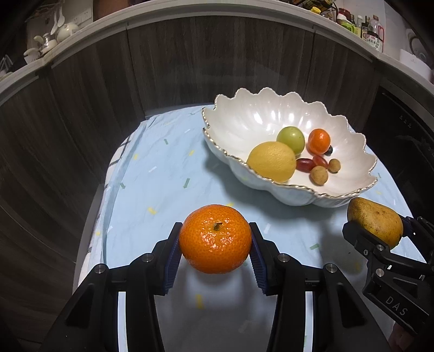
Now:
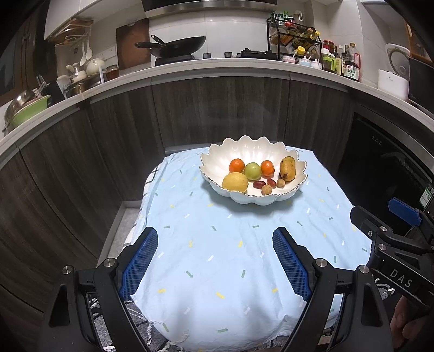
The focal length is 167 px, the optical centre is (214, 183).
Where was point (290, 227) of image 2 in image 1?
hidden
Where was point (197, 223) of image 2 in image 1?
hidden
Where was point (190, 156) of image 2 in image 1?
[181, 117]
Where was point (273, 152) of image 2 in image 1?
[310, 115]
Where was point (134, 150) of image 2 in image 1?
[105, 119]
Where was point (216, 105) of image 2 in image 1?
[218, 52]
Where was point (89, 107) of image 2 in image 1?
[51, 73]
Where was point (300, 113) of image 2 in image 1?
[323, 75]
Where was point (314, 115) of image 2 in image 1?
[337, 79]
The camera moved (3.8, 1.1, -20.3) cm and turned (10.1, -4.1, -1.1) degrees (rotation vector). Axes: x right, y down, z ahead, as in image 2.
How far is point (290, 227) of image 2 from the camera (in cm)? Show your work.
Same point in image 1: hidden, so can't triangulate
Depth ≈ 32.5 cm
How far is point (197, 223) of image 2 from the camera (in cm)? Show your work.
Same point in image 1: hidden, so can't triangulate
Depth ≈ 35.1 cm
